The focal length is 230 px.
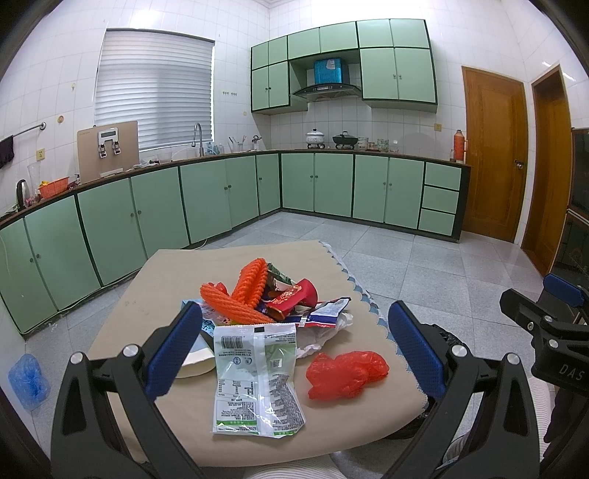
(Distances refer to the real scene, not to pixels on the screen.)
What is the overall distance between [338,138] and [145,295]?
242.5 cm

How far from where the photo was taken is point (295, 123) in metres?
2.910

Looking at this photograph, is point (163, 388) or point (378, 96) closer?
point (163, 388)

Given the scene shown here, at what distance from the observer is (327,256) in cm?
60.6

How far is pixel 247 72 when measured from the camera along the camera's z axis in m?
2.431

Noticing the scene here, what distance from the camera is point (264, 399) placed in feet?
0.775

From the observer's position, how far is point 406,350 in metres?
0.084

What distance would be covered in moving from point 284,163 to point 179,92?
1.531 meters

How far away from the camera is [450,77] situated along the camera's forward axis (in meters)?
1.611

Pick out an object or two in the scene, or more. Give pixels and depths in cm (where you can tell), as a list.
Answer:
- crumpled red plastic bag (346,372): 24.0 cm
- red wrapper (295,297): 34.9 cm
- blue bag (28,380)
- beige table (155,291): 45.8 cm
- green-and-white plastic packet (258,372): 26.7 cm

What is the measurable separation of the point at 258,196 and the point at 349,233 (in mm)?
1076

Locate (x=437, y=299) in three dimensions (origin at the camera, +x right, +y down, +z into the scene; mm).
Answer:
(849, 349, 1148)

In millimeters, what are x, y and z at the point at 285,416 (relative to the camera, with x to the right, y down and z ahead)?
(-13, 209, 213)

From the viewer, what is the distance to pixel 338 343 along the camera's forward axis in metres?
0.336

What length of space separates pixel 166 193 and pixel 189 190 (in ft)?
0.716

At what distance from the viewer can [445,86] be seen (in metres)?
1.701

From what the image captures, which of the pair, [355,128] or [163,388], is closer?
[163,388]
